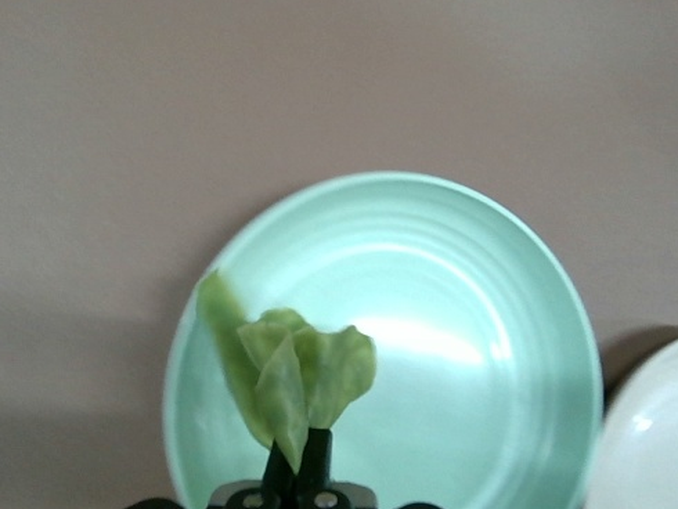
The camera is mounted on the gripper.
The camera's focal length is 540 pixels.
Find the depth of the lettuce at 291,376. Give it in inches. 5.8 in
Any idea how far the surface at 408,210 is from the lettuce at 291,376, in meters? 0.115 m
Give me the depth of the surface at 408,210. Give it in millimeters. 240 mm
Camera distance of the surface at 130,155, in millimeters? 227 mm
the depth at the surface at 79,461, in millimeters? 207 mm
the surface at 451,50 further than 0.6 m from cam nope
